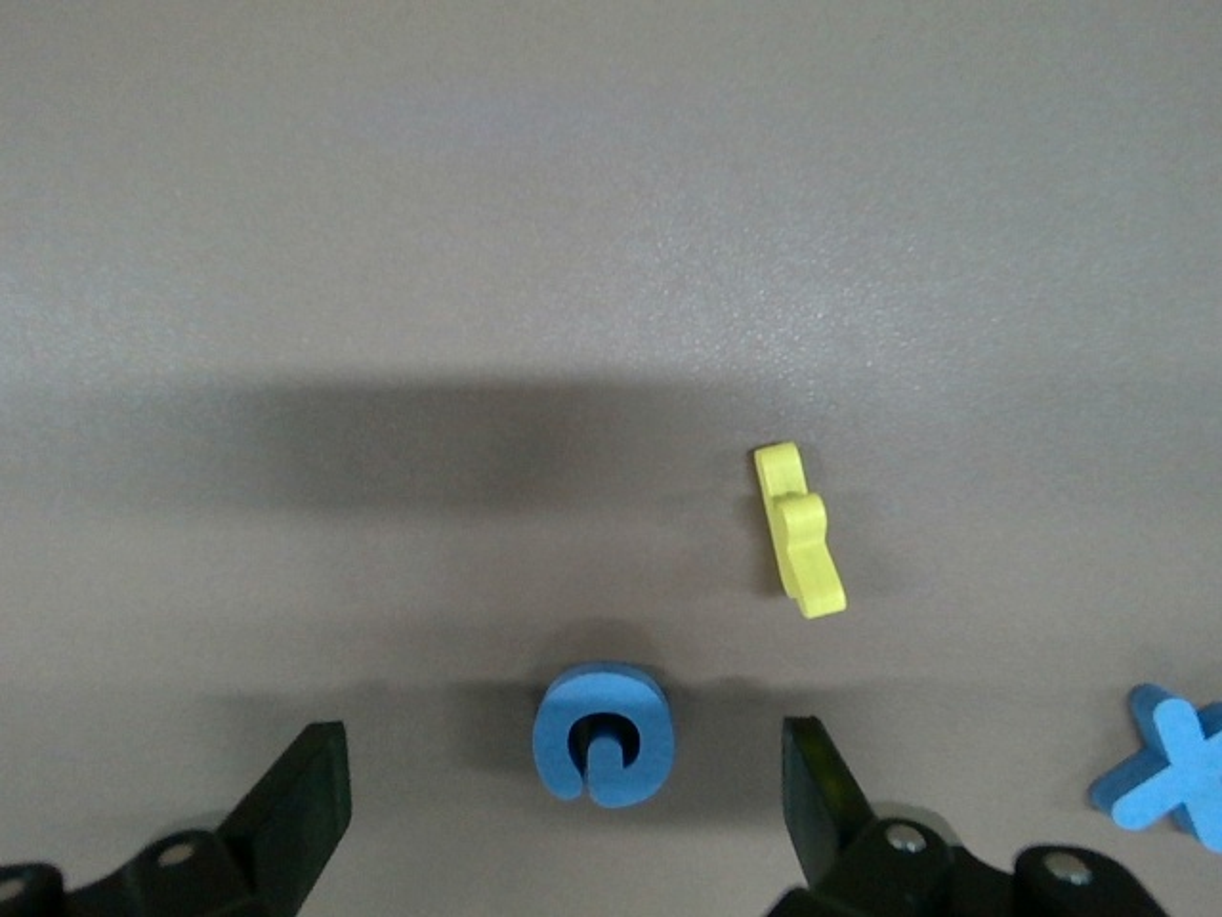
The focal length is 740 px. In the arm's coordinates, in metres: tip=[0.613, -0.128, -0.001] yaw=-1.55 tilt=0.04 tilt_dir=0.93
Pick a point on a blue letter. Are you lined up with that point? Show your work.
Blue letter: pixel (602, 736)
Spot straight below the gripper: (566, 730)
Gap right in the picture ~ 0.008 m
Gap up in the picture ~ -0.001 m
Picture right, in the arm's axes = (cos(yaw), sin(yaw)) = (cos(-1.55), sin(-1.55)) = (0.021, -1.000)
Picture up, in the arm's axes = (-sin(yaw), cos(yaw)) = (1.000, 0.021)
Move = gap right * picture right + gap up * picture up = 0.008 * (0.021, -1.000) + (-0.001) * (1.000, 0.021) = (-0.001, -0.008) m
Target = tip + move = (0.613, -0.128) + (-0.001, -0.008) = (0.612, -0.136) m
Distance to move = sqrt((-0.001)**2 + (-0.008)**2) = 0.008 m
Lined up (within 0.02 m)? 0.008 < 0.02, so yes
